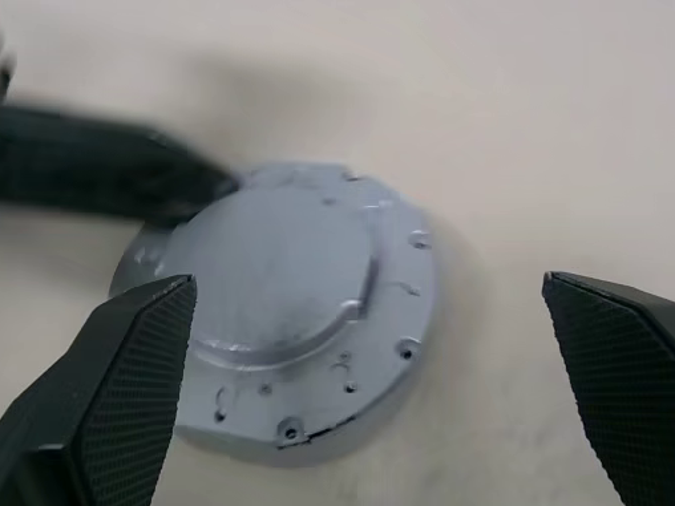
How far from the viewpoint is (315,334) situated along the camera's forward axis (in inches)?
5.36

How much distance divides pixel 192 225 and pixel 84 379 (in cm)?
10.0

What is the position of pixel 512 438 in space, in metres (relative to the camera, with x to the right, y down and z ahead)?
(0.047, 0.050, 0.144)

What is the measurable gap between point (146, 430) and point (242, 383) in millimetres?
64

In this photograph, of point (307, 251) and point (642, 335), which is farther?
point (307, 251)

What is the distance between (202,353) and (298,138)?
111 mm

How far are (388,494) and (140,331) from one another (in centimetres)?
9.5

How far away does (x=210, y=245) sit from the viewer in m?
0.153

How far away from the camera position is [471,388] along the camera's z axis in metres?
0.153

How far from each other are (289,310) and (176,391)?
2.12 inches

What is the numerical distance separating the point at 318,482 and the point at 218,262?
0.217 feet

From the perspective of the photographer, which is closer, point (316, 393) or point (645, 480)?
point (645, 480)

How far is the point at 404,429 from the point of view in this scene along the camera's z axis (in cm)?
15.0

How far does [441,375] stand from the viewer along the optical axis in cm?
15.7

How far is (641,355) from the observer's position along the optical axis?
7.5 cm

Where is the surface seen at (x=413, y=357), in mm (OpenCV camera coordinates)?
(19, 27, 135)

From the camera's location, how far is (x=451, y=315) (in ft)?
0.545

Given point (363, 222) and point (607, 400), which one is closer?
point (607, 400)

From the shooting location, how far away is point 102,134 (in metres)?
0.140

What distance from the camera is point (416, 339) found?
0.137 meters

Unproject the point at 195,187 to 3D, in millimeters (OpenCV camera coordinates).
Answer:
(-42, -19, 154)
